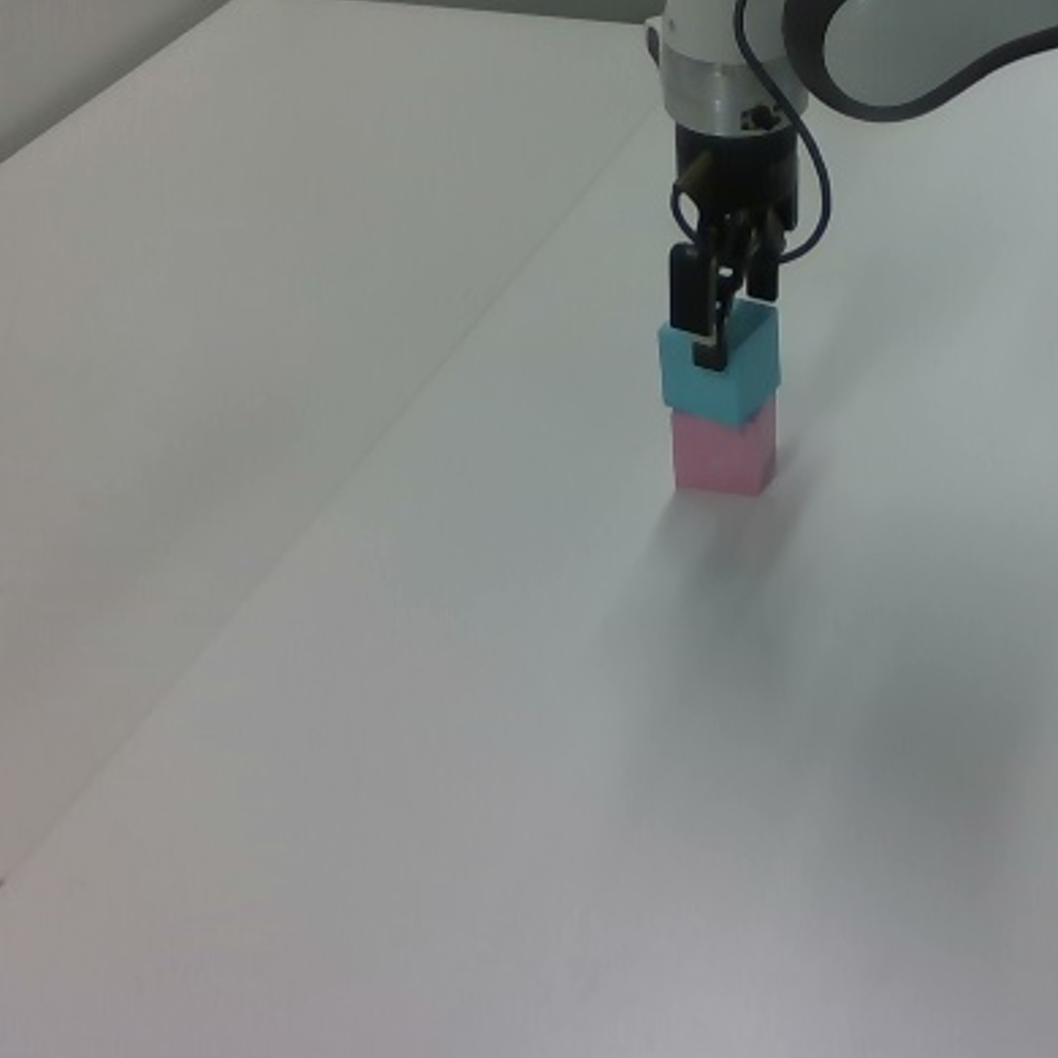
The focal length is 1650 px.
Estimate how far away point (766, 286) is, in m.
1.120
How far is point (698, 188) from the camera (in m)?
0.999
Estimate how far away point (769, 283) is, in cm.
111.8
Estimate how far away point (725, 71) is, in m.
0.933
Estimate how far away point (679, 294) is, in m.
1.012
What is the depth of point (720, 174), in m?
0.985
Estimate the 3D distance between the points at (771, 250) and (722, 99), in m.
0.178
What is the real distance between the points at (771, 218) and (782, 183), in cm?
5.1
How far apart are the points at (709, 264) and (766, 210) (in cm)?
7.4
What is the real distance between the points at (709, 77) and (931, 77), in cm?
15.6
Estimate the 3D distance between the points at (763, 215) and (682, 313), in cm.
8.3
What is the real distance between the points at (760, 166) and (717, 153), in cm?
2.7
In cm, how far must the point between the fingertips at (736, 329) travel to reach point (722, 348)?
4.9
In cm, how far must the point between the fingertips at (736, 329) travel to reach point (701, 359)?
5.2
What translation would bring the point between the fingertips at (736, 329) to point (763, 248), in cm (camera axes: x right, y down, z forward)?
1.8, -5.4, 0.0
